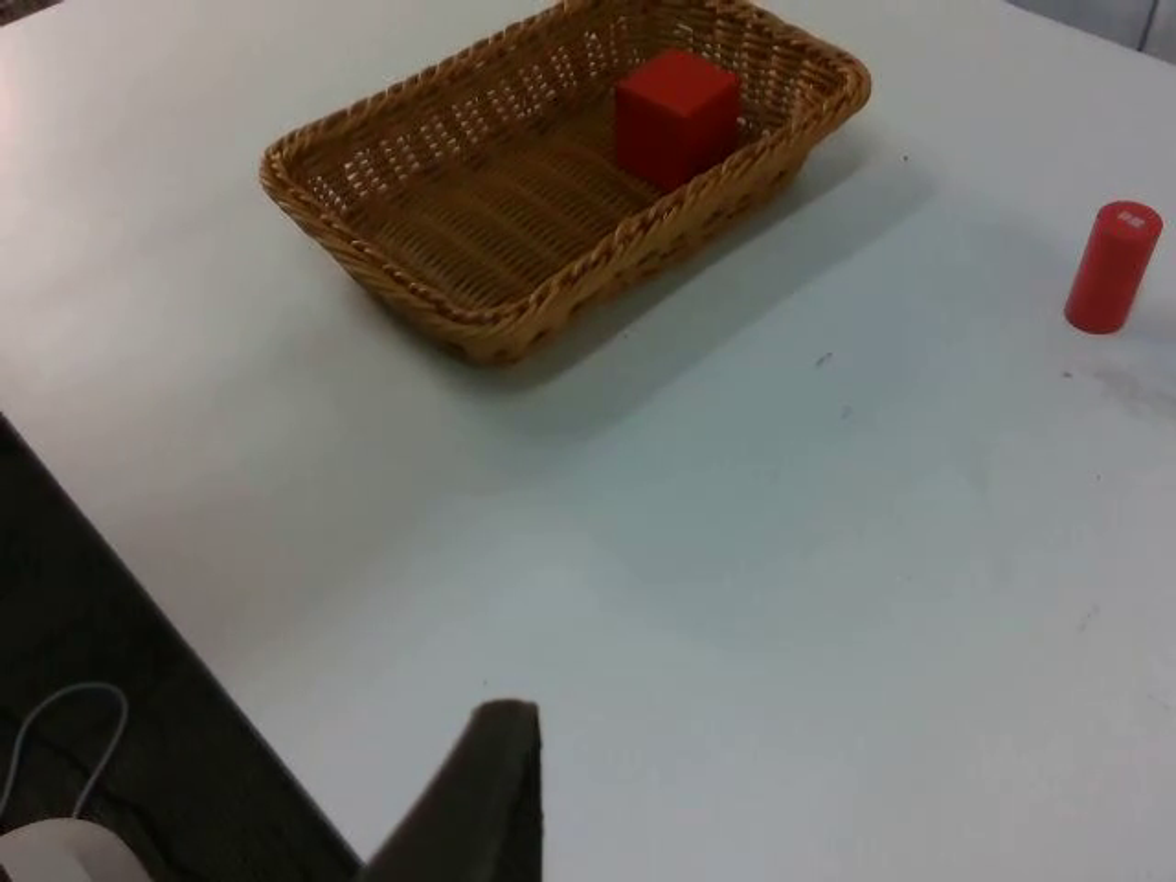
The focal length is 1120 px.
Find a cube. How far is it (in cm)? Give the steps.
Pixel: (677, 116)
Endpoints: (614, 122), (741, 122)
Size in the image = 741 - 614 = 127 px
Physical size ≈ 6.9 cm
Depth = focal length · physical size / size in the image = 1120 · 6.9 / 127 = 60.9 cm
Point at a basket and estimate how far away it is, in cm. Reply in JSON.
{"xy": [627, 237], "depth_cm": 53.2}
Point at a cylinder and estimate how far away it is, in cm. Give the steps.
Pixel: (1114, 269)
Endpoints: (1087, 331), (1136, 202)
Size in the image = √((1136 - 1087)² + (331 - 202)²) = 138 px
Physical size ≈ 6.4 cm
Depth = focal length · physical size / size in the image = 1120 · 6.4 / 138 = 51.9 cm
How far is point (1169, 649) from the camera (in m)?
0.44
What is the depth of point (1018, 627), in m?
0.45
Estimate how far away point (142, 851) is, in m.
1.23
